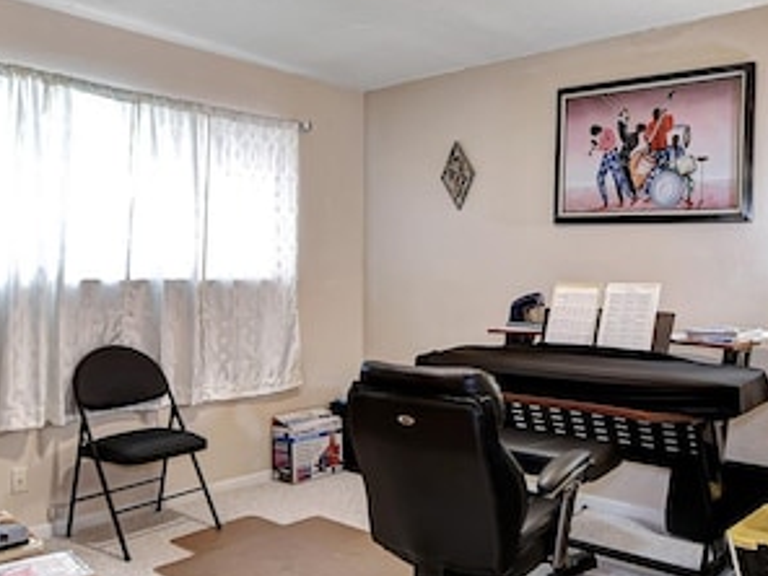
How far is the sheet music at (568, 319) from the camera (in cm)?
382.2
